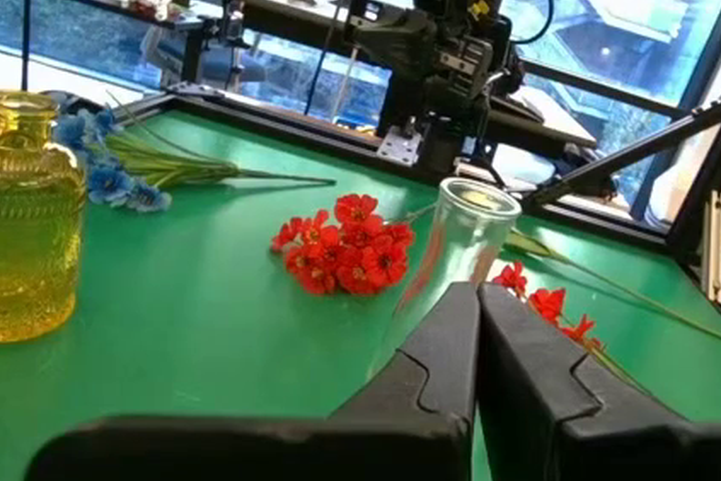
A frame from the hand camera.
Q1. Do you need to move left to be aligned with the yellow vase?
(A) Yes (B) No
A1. A

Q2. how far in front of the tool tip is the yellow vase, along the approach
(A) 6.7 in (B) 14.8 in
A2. A

